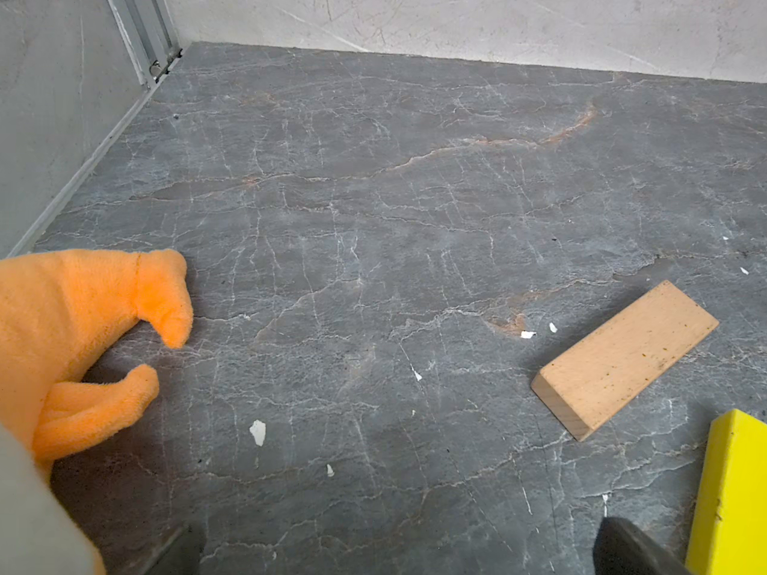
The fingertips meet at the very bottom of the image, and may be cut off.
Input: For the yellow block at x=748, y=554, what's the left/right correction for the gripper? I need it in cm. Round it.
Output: 11 cm right
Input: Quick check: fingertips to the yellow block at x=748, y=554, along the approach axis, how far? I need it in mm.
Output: 24 mm
